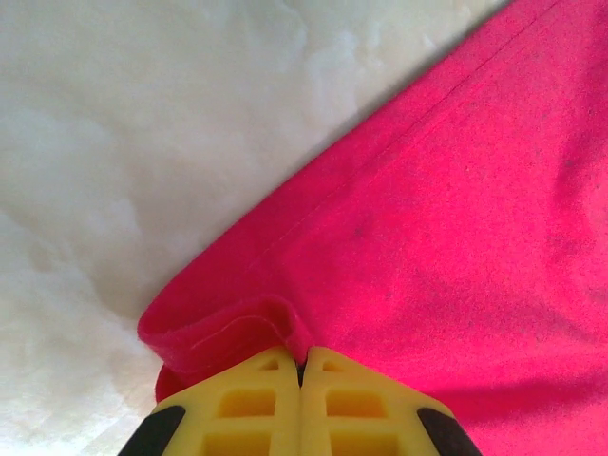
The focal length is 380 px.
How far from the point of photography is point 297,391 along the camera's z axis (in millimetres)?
70

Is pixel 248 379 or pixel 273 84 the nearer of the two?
pixel 248 379

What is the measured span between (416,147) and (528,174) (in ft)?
0.21

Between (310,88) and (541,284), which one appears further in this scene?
(541,284)

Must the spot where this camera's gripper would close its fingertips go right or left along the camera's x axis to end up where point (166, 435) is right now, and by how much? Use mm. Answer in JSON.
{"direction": "left", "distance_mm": 21}

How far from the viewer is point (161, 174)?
0.10 m

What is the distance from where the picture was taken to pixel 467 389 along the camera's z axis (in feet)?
0.52

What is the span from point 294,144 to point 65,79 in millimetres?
64

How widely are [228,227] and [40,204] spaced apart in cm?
4.8

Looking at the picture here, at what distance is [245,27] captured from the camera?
11.0 centimetres

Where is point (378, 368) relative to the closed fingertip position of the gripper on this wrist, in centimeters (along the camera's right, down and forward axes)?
(2.8, 1.5, 4.1)

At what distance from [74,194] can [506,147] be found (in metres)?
0.16

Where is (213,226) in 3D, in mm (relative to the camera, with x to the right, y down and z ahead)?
(-25, -1, 111)

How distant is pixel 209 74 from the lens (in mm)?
107

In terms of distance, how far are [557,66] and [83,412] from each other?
227mm

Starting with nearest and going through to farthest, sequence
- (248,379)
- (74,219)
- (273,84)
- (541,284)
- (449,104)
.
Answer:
(248,379)
(74,219)
(273,84)
(449,104)
(541,284)

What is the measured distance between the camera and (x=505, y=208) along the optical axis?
0.528ft

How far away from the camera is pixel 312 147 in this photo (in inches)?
4.86

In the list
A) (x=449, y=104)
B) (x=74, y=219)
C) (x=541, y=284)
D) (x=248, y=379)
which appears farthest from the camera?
(x=541, y=284)

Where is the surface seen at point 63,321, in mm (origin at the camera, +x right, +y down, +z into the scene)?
(-61, 23, 96)

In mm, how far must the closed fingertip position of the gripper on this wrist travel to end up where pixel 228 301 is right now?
31

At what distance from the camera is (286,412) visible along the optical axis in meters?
0.06

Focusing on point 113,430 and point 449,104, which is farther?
point 449,104

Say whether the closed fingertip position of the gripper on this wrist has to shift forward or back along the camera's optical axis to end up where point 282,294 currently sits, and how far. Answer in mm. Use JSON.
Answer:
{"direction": "forward", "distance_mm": 25}

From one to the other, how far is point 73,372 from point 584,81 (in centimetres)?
23.7

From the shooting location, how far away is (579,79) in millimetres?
174

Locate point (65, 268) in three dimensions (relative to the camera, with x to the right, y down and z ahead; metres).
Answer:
(-0.060, 0.010, 0.095)
